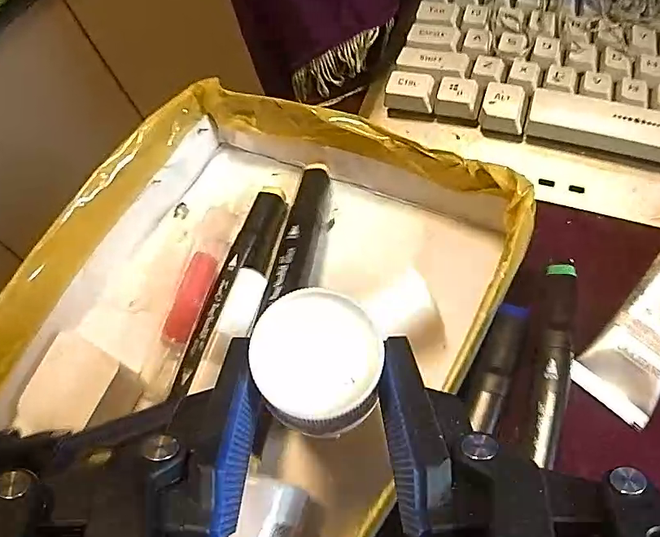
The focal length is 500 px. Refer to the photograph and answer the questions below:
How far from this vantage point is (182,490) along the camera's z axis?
0.242 feet

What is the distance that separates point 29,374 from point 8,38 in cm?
69.3

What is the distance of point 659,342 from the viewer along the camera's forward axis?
156 millimetres

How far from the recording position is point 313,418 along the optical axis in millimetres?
103

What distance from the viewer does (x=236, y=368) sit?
4.13 inches

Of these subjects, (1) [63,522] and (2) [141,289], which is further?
(2) [141,289]

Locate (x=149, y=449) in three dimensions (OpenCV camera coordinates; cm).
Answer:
(-3.1, 3.2, 7.8)

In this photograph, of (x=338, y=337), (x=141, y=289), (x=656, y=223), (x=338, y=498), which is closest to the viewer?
(x=338, y=337)

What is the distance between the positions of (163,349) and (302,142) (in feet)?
0.381

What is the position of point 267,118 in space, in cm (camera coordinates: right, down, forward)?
(-3.0, -7.2, 23.4)

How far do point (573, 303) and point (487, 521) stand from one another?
0.130 m

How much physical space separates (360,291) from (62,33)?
78.3cm

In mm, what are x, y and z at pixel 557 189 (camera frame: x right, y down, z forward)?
(104, -34, 210)

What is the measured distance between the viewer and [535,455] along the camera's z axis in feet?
0.481

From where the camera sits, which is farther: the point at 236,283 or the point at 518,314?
the point at 236,283

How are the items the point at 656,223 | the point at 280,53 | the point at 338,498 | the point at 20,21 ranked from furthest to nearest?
the point at 20,21
the point at 280,53
the point at 656,223
the point at 338,498

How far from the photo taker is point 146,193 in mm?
248

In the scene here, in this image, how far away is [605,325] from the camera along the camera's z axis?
0.175 metres

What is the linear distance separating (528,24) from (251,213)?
0.581 ft

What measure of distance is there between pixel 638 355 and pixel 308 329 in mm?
129

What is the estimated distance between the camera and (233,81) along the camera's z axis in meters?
1.004

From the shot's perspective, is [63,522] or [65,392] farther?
[65,392]

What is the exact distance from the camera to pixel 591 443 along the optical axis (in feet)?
0.509
